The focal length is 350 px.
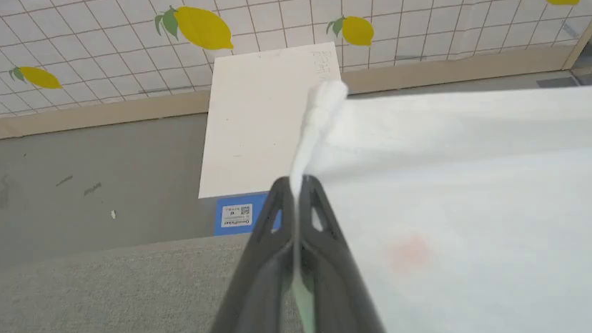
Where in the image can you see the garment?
(542, 239)

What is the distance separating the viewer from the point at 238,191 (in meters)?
0.489

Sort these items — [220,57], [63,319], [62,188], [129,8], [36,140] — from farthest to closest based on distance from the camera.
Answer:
[36,140]
[62,188]
[220,57]
[129,8]
[63,319]

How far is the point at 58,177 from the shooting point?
0.733m

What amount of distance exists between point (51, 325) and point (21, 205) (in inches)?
26.43

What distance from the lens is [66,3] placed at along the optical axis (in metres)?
0.531

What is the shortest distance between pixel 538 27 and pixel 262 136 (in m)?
0.531

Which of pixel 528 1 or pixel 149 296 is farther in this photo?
pixel 528 1

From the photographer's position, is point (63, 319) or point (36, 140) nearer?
point (63, 319)

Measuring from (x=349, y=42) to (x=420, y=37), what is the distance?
0.126 metres

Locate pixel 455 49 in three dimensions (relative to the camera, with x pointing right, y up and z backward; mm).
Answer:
(294, 218, -660)

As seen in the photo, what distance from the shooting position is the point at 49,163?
75.6 centimetres

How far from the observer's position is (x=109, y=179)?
71.5cm

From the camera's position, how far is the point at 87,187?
2.337ft

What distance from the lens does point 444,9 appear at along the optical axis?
1.935ft

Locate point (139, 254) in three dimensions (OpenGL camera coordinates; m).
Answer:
(-0.103, -0.058, -0.226)

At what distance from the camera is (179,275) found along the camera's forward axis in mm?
208

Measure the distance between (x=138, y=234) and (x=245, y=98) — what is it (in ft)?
1.070
